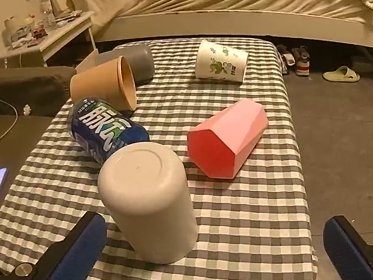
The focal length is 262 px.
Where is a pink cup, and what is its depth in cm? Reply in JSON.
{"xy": [227, 139], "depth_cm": 25.6}
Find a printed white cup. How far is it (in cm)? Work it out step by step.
Pixel: (221, 63)
Edges: (196, 58), (246, 69)
Size in pixels = √((246 − 196)² + (69 − 58)²) = 51 px
Real size ≈ 8.1 cm
Depth = focal length × real size ÷ size in pixels = 262 × 8.1 ÷ 51 = 41.6 cm
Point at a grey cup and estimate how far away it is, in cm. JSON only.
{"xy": [132, 63], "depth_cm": 41.7}
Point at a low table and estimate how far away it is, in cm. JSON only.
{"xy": [259, 262], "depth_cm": 21.8}
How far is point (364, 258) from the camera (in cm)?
7.1
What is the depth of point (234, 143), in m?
0.259
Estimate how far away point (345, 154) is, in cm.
96.5
